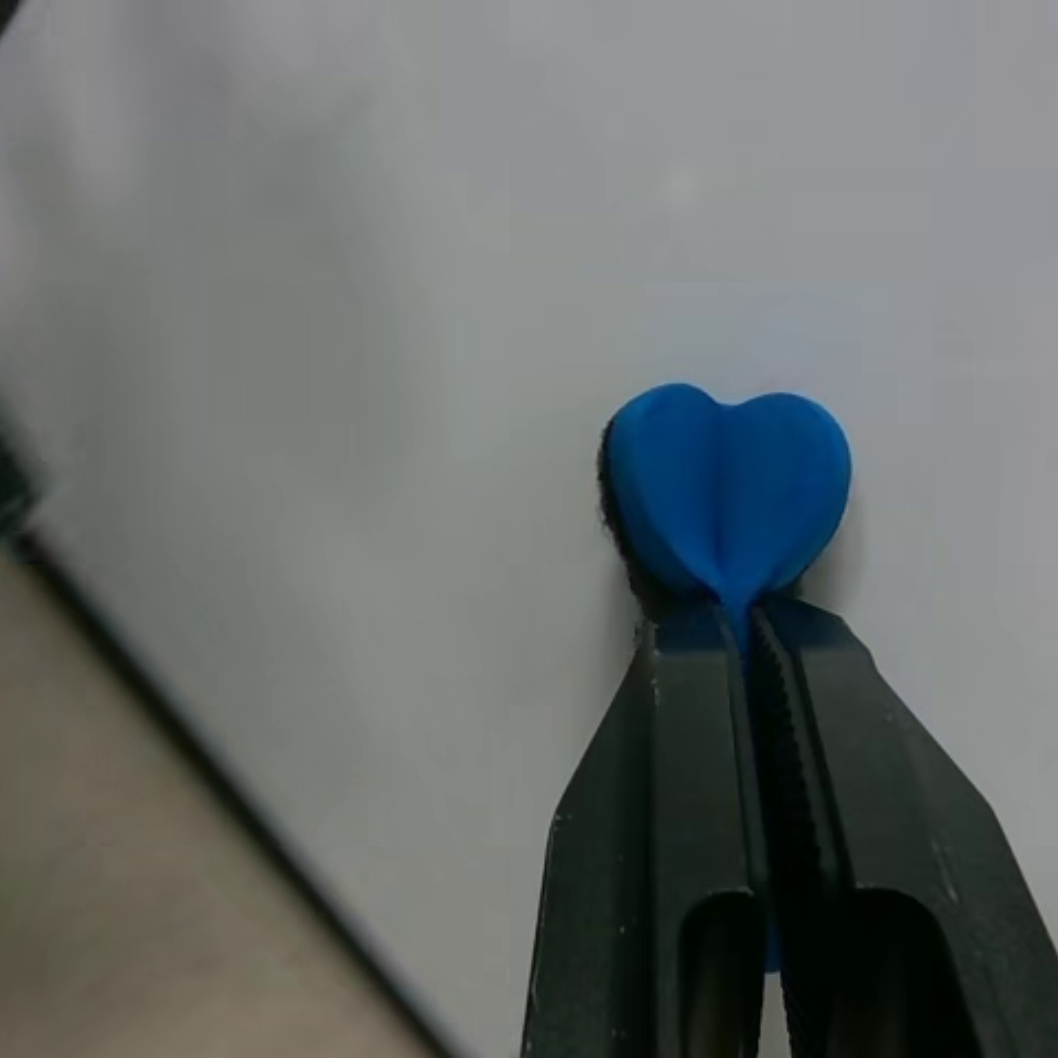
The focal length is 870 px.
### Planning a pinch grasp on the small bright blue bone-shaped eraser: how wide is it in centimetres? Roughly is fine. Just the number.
3

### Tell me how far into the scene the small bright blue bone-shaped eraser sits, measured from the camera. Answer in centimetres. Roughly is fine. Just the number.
10

